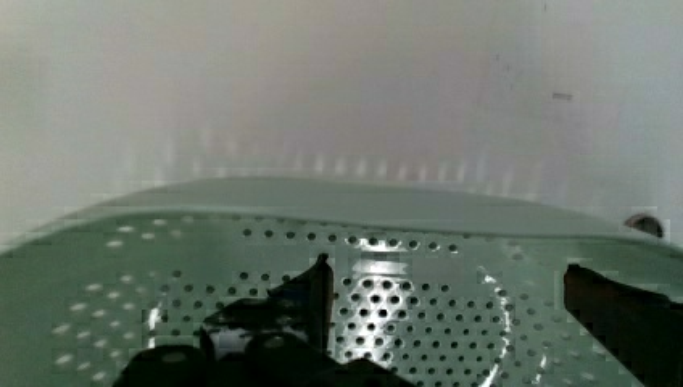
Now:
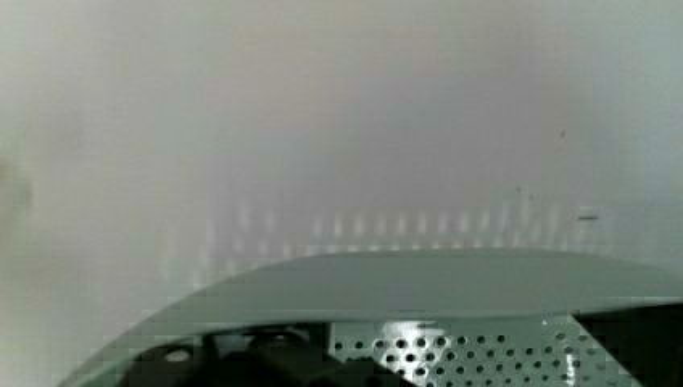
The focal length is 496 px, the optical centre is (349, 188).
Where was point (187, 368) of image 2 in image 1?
on the gripper
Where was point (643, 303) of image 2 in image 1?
on the gripper
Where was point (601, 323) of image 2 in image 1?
on the gripper
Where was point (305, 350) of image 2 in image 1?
on the gripper
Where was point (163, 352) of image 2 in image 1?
on the gripper
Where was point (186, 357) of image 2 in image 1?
on the gripper
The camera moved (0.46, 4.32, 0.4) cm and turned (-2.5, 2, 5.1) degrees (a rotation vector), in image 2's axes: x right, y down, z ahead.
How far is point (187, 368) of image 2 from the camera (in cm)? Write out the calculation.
Same point in image 1: it moves with the camera, so can't triangulate
Depth ≈ 9.1 cm
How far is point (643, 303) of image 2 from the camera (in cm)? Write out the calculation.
Same point in image 1: it moves with the camera, so can't triangulate
Depth ≈ 13.1 cm
